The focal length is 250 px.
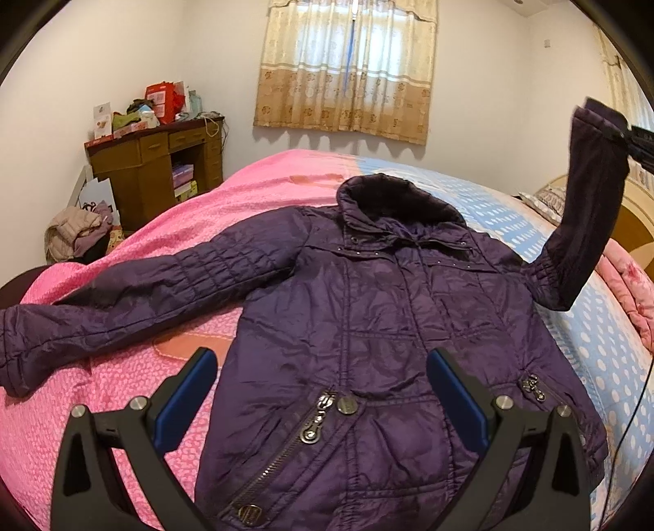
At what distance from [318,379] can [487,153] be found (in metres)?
2.33

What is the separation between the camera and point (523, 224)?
681mm

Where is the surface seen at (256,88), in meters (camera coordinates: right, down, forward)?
(-0.520, -1.570, 1.570)

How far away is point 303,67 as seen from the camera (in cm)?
141.5

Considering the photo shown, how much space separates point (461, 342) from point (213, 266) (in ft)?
0.88

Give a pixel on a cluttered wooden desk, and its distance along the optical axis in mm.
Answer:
(155,163), 1135 mm

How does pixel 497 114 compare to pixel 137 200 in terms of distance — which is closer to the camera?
pixel 137 200

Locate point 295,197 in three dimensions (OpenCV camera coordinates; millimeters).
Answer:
(-52, -175, 522)

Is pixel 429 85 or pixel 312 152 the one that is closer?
pixel 312 152

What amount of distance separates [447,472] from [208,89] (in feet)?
8.30

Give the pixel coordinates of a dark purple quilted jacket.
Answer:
(384, 327)

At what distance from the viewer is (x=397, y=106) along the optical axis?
152.0 centimetres

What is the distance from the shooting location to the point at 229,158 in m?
1.97

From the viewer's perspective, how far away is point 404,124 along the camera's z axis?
1.59 metres

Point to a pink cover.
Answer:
(112, 381)

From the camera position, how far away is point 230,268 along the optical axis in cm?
25.4

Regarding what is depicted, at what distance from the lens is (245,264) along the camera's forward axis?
264 millimetres

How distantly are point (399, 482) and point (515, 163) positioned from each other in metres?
2.53

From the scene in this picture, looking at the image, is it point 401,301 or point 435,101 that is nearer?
point 401,301

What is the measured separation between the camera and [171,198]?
4.506ft
